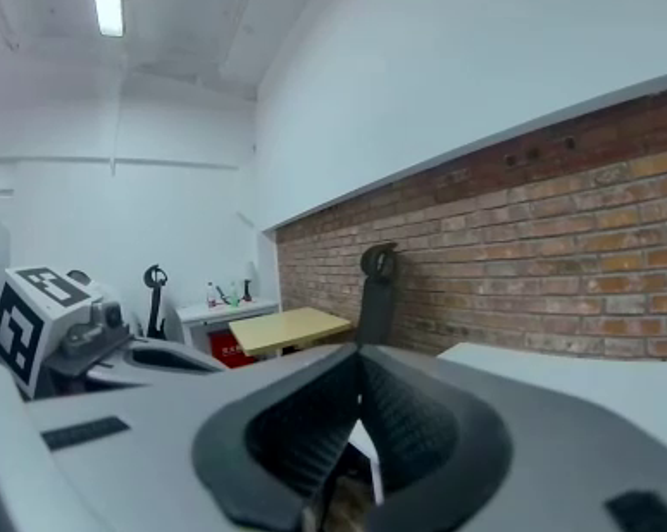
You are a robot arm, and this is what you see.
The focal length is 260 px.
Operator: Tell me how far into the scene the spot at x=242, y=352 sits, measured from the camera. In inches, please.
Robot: 78.4 inches
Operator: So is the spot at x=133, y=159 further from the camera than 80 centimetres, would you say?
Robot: Yes
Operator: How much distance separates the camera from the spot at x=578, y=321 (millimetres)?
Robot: 536 millimetres
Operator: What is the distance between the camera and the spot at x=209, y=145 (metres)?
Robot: 2.237 metres
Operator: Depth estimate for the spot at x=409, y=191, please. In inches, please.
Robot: 40.5 inches
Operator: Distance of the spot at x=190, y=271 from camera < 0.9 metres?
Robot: No
